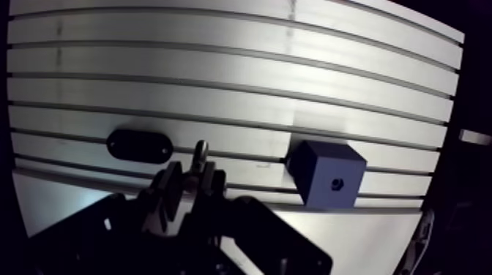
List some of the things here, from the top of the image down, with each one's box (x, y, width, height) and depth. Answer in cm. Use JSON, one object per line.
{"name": "black oval plate", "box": [106, 129, 68, 35], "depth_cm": 39.3}
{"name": "blue box", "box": [288, 140, 79, 69], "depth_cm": 35.4}

